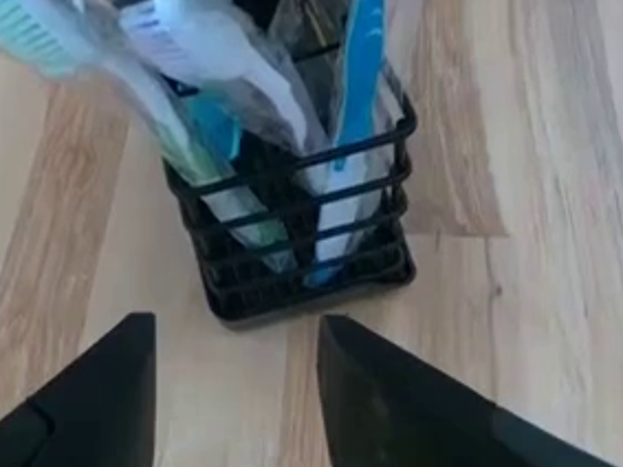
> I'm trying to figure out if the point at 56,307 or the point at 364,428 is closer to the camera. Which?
The point at 364,428 is closer.
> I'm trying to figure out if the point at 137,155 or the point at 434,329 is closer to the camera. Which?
The point at 434,329 is closer.
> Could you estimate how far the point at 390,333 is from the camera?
I'd say 28.9 cm.
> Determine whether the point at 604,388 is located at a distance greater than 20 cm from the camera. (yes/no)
yes
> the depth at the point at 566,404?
It's roughly 27.4 cm from the lens.
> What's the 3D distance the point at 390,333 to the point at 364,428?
It's about 20.2 cm.
